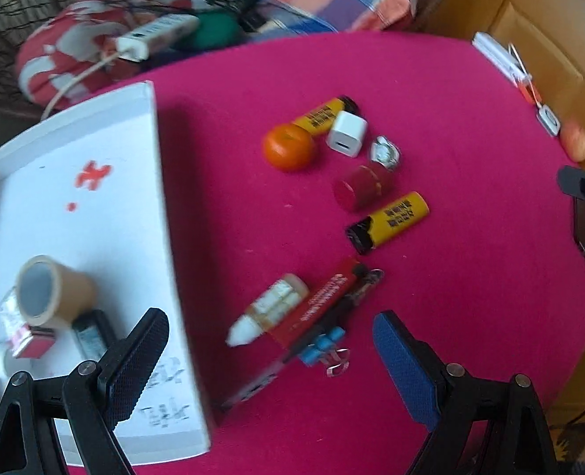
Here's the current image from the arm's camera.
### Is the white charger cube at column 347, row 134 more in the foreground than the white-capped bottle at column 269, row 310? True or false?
false

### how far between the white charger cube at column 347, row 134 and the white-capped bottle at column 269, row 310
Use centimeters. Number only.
15.4

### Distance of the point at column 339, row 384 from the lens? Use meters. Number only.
0.172

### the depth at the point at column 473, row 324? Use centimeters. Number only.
19.7

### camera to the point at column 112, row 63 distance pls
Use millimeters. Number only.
241

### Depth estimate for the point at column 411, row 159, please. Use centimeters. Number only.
24.6

